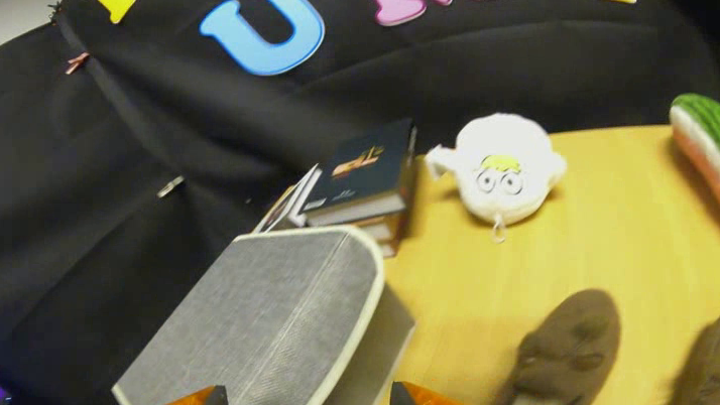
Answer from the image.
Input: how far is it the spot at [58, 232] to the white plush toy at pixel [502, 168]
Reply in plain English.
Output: Approximately 113.3 cm.
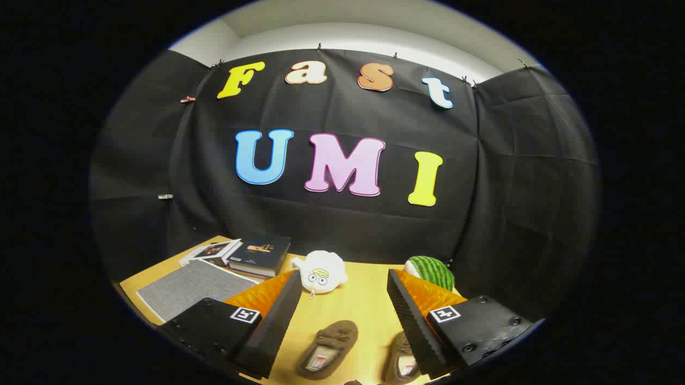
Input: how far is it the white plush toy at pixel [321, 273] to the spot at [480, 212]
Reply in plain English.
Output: Approximately 93.1 cm.
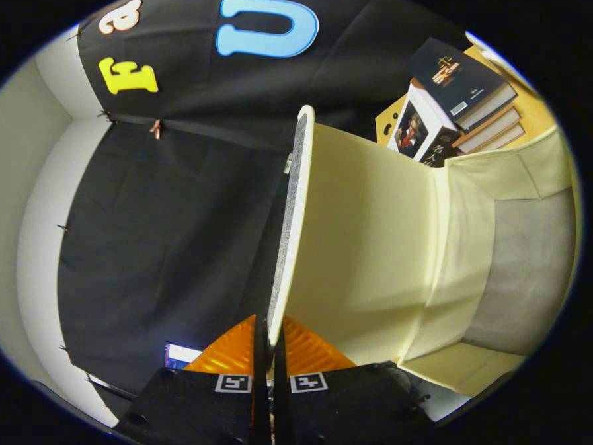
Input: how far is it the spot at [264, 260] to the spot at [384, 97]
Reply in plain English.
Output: Approximately 83.2 cm.
